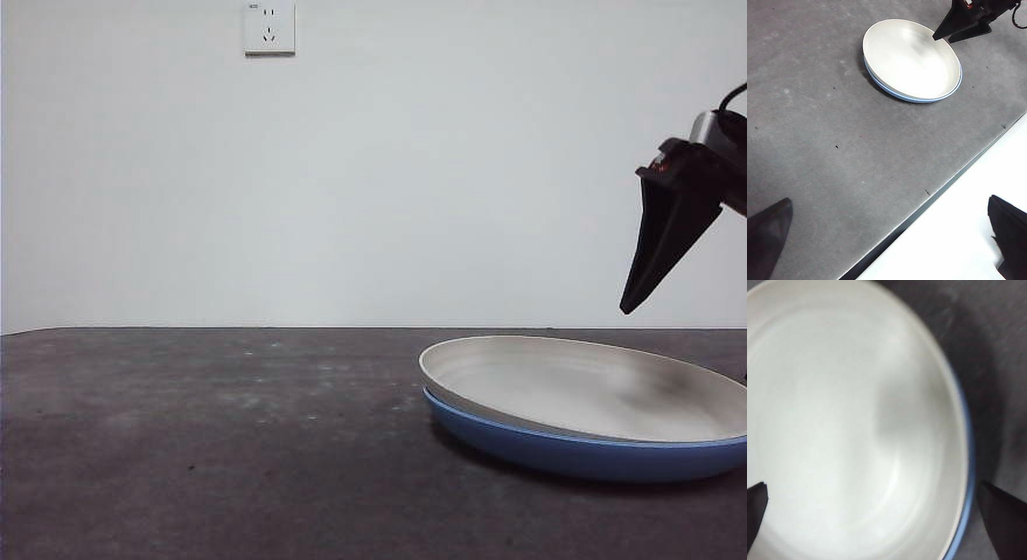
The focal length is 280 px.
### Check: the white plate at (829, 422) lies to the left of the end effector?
yes

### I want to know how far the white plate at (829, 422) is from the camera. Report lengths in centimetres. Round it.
The camera is 20 centimeters from the white plate at (829, 422).

